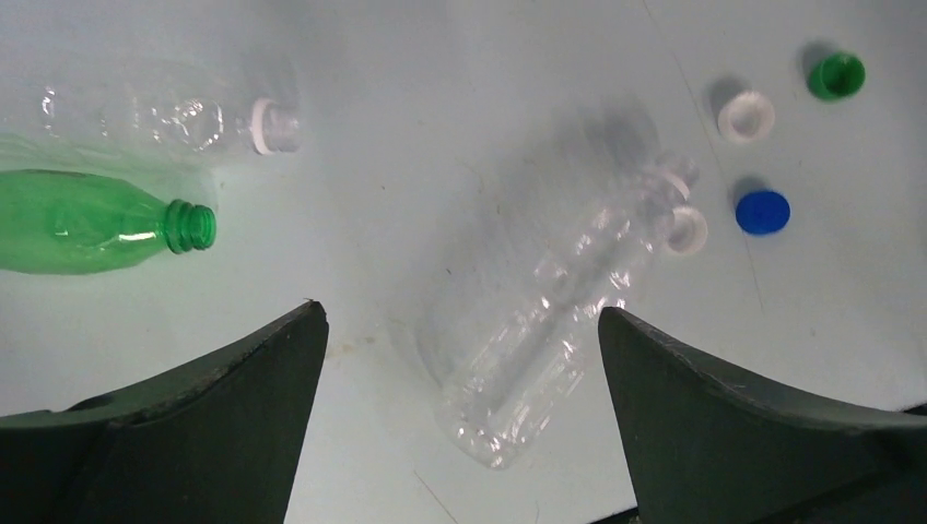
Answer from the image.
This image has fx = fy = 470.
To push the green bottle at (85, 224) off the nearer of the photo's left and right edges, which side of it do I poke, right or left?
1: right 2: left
1
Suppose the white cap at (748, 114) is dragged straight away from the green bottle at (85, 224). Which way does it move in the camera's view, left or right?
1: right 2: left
1
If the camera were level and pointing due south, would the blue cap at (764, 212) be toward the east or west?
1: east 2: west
2
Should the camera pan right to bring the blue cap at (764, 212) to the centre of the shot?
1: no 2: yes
2
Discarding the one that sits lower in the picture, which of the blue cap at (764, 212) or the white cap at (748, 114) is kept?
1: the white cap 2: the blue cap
1
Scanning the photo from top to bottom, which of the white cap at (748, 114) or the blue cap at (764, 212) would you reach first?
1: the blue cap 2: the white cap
2
